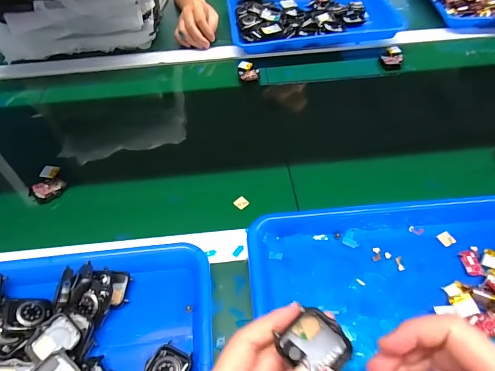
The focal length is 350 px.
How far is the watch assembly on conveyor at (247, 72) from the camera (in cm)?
63.7
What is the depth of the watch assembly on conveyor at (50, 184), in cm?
47.7
